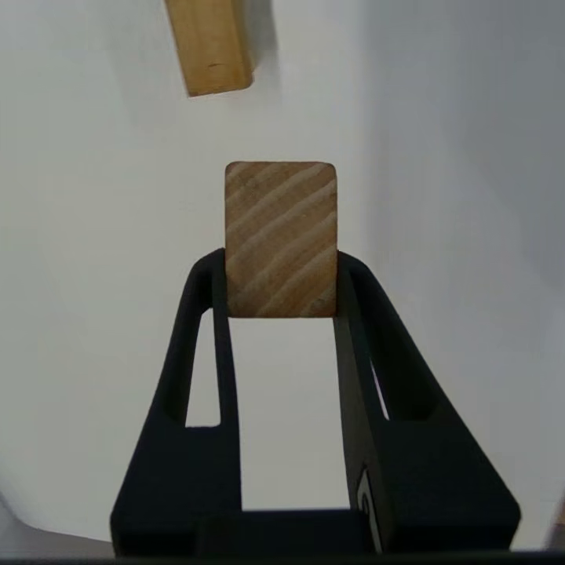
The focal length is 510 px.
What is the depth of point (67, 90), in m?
0.290
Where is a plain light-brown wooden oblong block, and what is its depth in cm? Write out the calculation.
Position in the image: (278, 191)
Edge pixels: (281, 162), (281, 317)
Apparent span = 317 − 162 = 155 px
Real span ≈ 3.4 cm
Distance = focal length × real span / apparent span = 510 × 3.4 / 155 = 11.2 cm
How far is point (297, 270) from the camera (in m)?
0.112
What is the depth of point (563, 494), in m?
0.396
